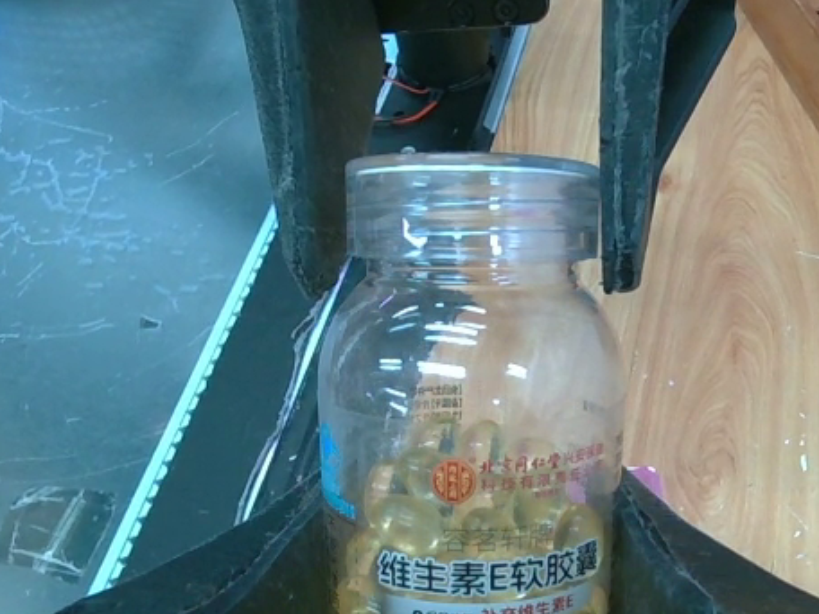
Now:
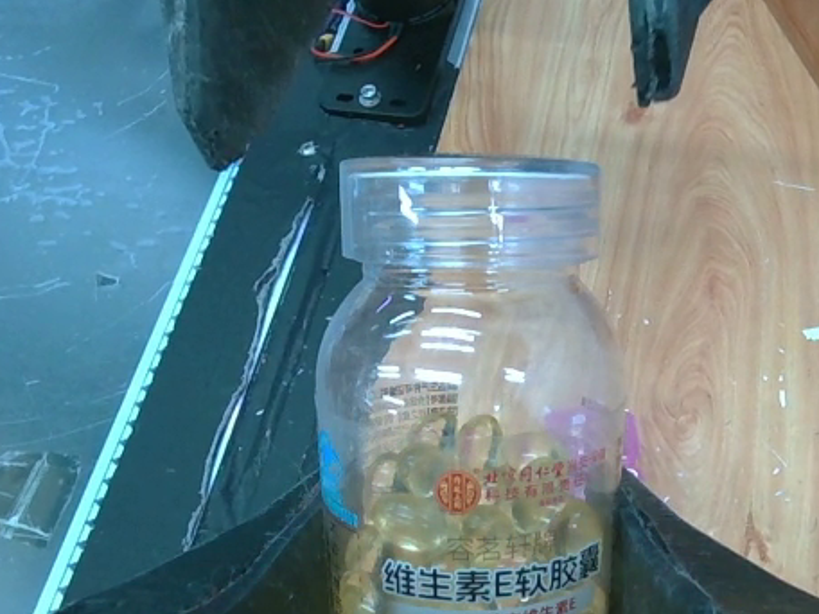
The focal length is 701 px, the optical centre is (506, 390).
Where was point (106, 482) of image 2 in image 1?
[140, 520]
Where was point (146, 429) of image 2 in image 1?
[181, 470]
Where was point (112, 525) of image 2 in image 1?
[143, 563]
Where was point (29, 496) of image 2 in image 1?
[64, 531]
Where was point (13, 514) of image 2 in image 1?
[47, 549]
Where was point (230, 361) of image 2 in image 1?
[266, 407]
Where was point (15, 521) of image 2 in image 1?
[49, 556]
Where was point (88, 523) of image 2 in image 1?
[121, 560]
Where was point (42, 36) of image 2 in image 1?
[99, 90]
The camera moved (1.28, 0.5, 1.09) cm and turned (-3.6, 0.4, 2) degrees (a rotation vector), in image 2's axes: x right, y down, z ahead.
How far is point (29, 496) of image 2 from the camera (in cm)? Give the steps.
Same point in image 1: (64, 531)
Lens distortion: small
With the camera's turn undone = (64, 531) rotated by (3.6, -0.4, -2) degrees = (67, 501)
Shift in x = 67 - 29 = 38 px
Pixels from centre = 67 - 506 = -439 px
Depth = (focal length × move right - pixels from centre × move ahead) / shift = (701 × 1.28 - (-439) × 1.09) / 38 = (897.28 - (-478.51)) / 38 = 1375.79 / 38 = 36.2 cm
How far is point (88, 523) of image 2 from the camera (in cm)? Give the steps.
Same point in image 1: (121, 560)
Lens distortion: small
With the camera's turn undone = (121, 560) rotated by (3.6, -0.4, -2) degrees = (125, 528)
Shift in x = 125 - 88 = 37 px
Pixels from centre = 125 - 506 = -381 px
Depth = (focal length × move right - pixels from centre × move ahead) / shift = (701 × 1.28 - (-381) × 1.09) / 37 = (897.28 - (-415.29)) / 37 = 1312.57 / 37 = 35.5 cm
